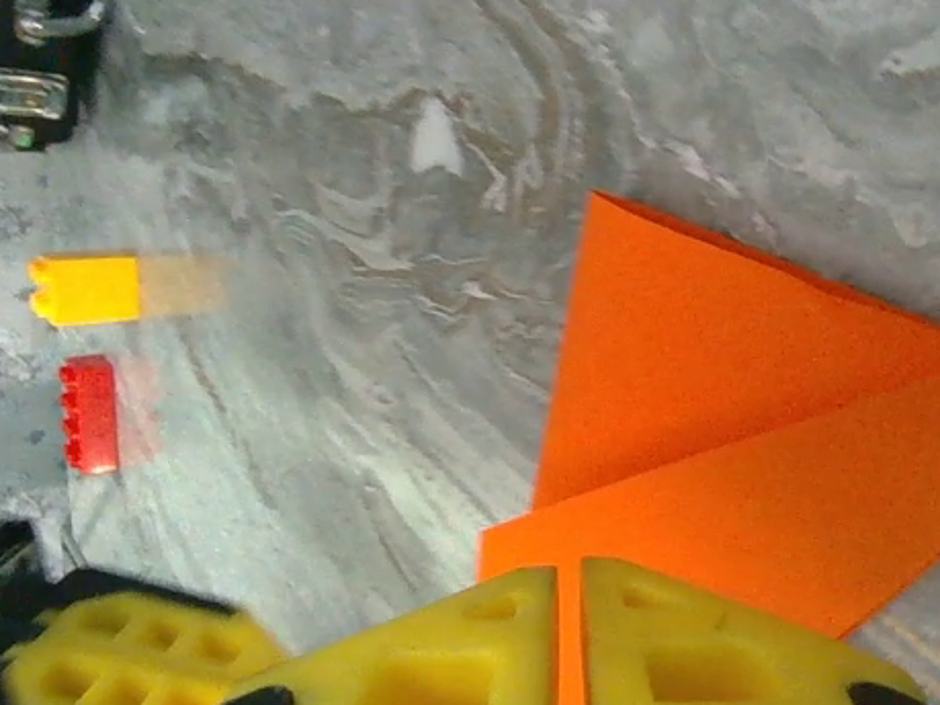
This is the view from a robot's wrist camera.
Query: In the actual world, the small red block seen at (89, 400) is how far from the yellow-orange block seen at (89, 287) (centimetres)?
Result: 10.2 centimetres
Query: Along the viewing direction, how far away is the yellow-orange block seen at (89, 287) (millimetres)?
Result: 386 millimetres
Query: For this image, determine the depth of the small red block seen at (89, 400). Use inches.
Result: 17.9 inches
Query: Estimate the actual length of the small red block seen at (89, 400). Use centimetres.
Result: 6.7 centimetres
